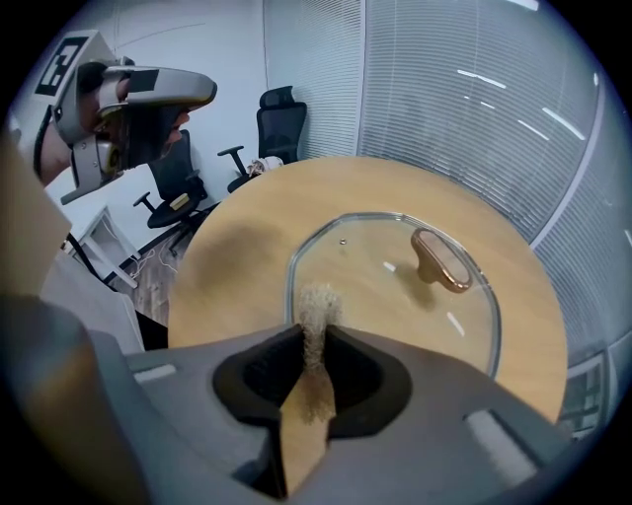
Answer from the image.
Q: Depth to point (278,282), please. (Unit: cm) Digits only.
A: 17.8
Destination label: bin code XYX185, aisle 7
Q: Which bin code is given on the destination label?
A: XYX185
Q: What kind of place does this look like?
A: It looks like an office or meeting room with a round wooden table and glass walls with blinds.
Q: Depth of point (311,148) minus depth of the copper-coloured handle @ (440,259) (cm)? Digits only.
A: 104.0
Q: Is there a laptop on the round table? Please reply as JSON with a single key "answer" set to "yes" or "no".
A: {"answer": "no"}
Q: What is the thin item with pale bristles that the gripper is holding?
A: A brush
